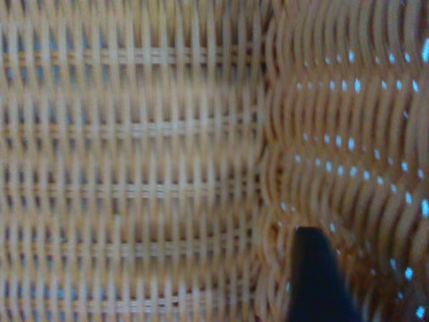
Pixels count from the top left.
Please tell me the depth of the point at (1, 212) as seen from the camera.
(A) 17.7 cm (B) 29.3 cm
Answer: (A)
